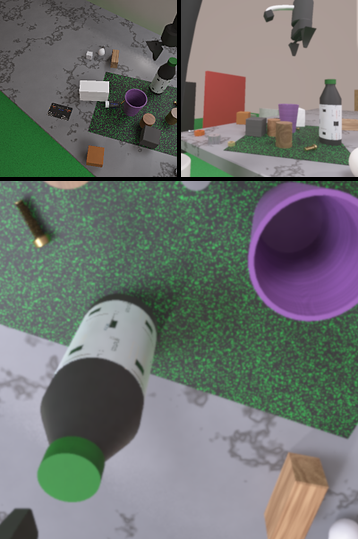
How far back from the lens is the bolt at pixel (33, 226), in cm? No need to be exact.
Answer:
36 cm
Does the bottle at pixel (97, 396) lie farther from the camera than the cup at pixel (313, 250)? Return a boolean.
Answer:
false
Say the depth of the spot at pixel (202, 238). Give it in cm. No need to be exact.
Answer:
36 cm
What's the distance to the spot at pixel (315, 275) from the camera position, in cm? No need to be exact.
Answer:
32 cm
